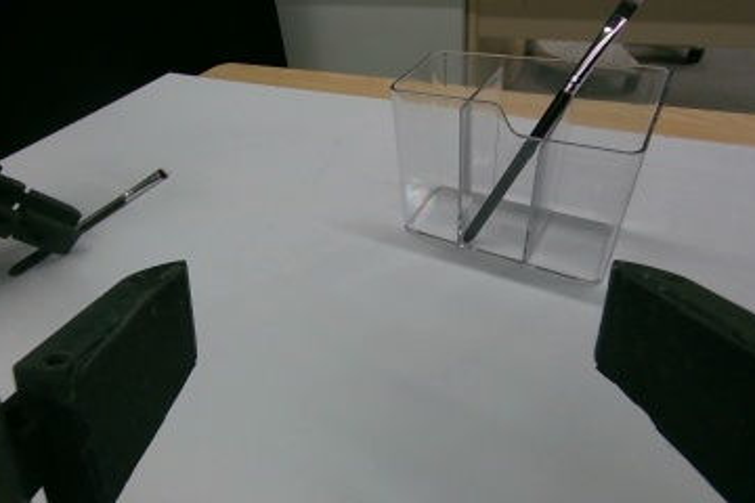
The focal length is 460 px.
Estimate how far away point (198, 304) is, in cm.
29.0
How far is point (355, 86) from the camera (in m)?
0.559
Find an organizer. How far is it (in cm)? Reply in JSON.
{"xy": [581, 181], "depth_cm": 21.8}
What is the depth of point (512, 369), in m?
0.224
